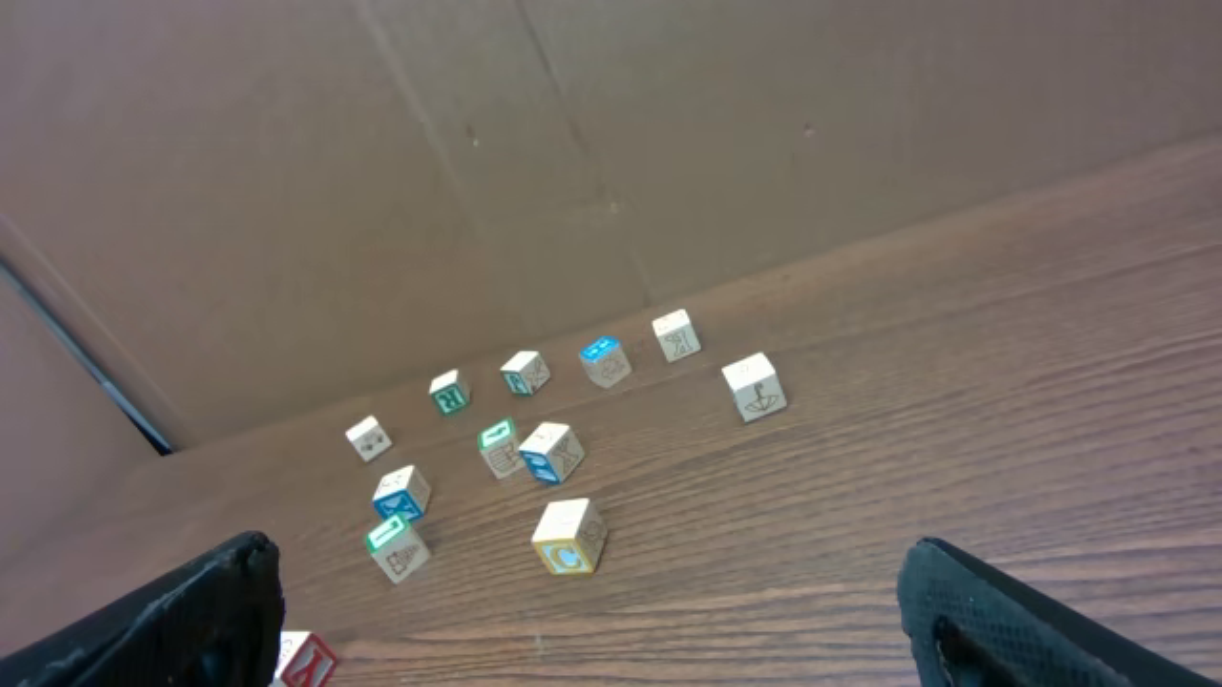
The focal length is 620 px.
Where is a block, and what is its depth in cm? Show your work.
Location: (569, 533)
Endpoints: (533, 536), (606, 536)
Apparent span = 606 - 533 = 73 px
Real span ≈ 4.4 cm
Distance = focal length · real span / apparent span = 620 · 4.4 / 73 = 37.4 cm
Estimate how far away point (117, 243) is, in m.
0.787
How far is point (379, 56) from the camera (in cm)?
58.5
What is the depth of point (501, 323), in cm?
71.3
